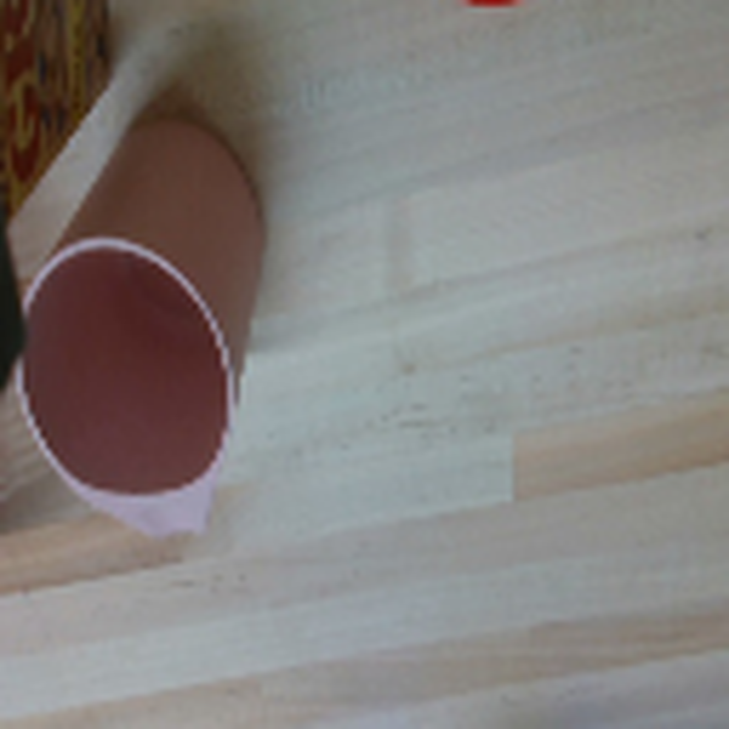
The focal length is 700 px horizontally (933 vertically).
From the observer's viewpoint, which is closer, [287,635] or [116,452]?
[116,452]

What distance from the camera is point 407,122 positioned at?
1.028 feet

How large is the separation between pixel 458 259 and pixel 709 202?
0.383ft

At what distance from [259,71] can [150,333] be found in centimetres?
10.1

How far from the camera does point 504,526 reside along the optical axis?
0.387 metres

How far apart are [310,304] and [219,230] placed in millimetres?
75

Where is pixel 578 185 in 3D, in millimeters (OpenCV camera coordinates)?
(98, -61, 325)

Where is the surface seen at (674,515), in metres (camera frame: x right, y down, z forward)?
(0.168, 0.062, 0.386)

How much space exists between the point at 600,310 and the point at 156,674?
11.61 inches

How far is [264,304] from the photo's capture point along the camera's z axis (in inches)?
13.53

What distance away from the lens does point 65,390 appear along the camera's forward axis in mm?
275

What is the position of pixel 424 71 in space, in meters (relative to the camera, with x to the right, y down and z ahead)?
(0.025, -0.095, 0.306)

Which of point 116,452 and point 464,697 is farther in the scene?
point 464,697

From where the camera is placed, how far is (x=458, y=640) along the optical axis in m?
0.413

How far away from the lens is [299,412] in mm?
362

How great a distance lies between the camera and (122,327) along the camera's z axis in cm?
31.3

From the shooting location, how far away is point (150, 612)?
1.324ft

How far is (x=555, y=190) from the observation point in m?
0.326

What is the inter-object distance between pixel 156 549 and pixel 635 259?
0.273 metres

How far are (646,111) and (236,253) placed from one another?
0.613 ft
